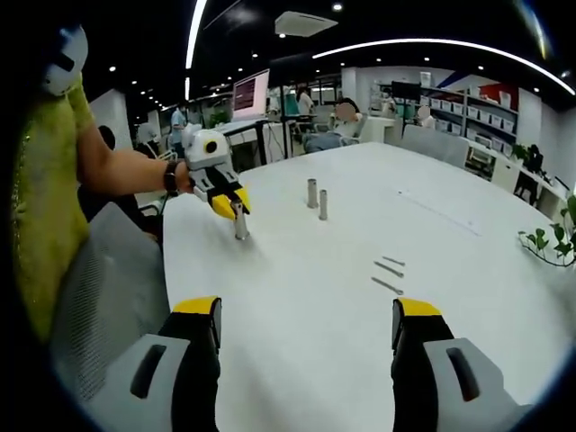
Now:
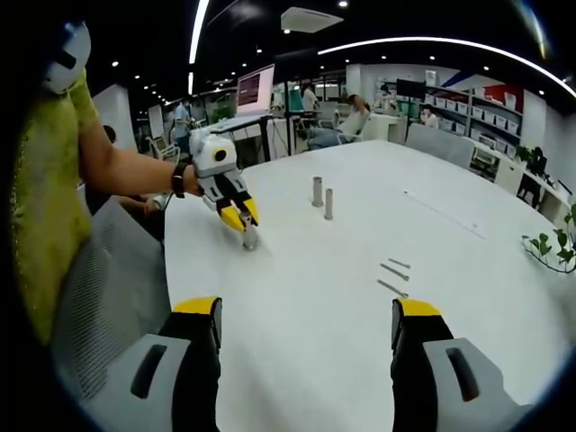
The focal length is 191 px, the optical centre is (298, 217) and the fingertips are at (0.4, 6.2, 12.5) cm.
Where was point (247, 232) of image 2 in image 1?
[238, 220]
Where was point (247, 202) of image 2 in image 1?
[238, 191]
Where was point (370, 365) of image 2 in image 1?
[369, 366]
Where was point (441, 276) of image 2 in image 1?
[436, 274]
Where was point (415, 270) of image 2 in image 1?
[410, 268]
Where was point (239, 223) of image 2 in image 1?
[231, 211]
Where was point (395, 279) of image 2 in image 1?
[389, 276]
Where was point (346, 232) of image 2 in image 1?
[340, 232]
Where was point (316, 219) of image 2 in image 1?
[311, 220]
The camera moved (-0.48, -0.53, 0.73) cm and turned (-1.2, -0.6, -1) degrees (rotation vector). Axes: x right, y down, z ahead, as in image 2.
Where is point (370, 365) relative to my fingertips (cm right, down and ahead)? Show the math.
Match in image 1: (369, 366)
Lens distortion: too large to triangulate
Depth ≈ 15.0 cm
Right of the camera ≈ 7.8 cm
Down from the camera ≈ 16.1 cm
From the fingertips = (right, down, depth) - fingertips = (7.8, 16.1, 15.0) - (0.4, 6.2, 12.5) = (7.4, 9.9, 2.5) cm
Between the fingers? no
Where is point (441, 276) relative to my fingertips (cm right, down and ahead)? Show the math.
Match in image 1: (436, 274)
Lens distortion: too large to triangulate
Depth ≈ 23.3 cm
Right of the camera ≈ 22.9 cm
Down from the camera ≈ 9.5 cm
From the fingertips = (right, down, depth) - fingertips = (22.9, 9.5, 23.3) - (0.4, 6.2, 12.5) = (22.5, 3.3, 10.8) cm
Between the fingers? no
